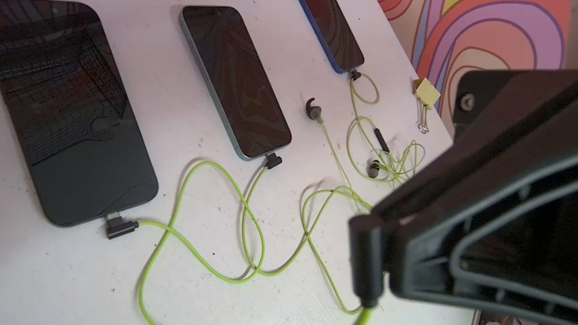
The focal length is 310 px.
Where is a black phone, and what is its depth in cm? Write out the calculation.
Pixel: (231, 65)
Endpoints: (205, 6), (267, 152)
Span in the image = √((267 − 205)² + (152 − 6)²) = 159 px
True span ≈ 14.8 cm
Depth = focal length × true span ÷ span in the image = 310 × 14.8 ÷ 159 = 28.9 cm
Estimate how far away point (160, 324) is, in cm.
21.4
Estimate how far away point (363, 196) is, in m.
0.39
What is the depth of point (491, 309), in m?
0.08
